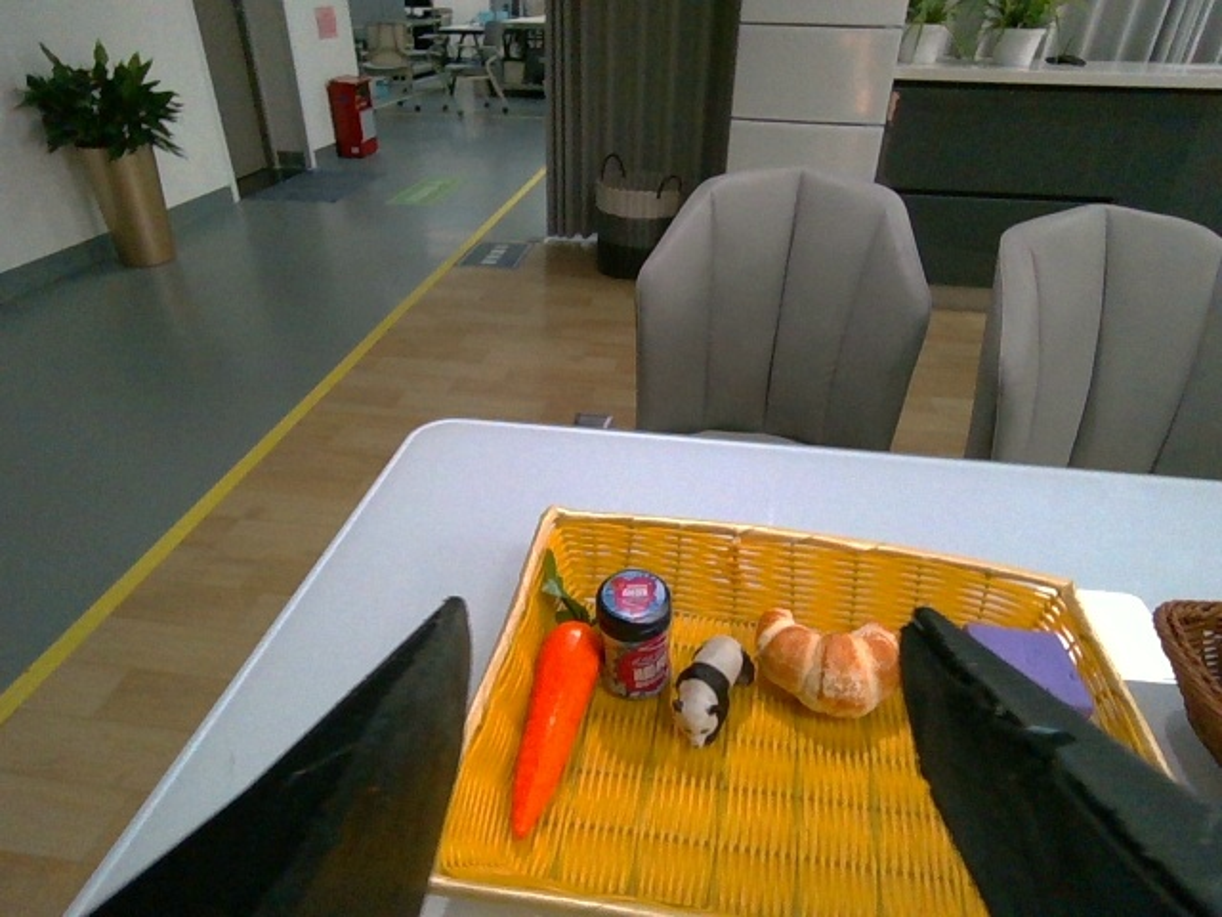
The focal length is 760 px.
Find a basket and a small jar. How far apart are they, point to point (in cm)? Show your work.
Basket: at (804, 810), depth ≈ 43.6 cm
Small jar: at (634, 597), depth ≈ 47.1 cm
Offset in the image plane ≈ 15.2 cm
Depth offset = 47.1 - 43.6 = 3.5 cm
Straight-line distance = √(offset in the image plane² + depth offset²) = √(15.2² + 3.5²) = 15.6 cm
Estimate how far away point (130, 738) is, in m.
1.337
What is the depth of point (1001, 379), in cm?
95.3
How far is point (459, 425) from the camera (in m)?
0.850
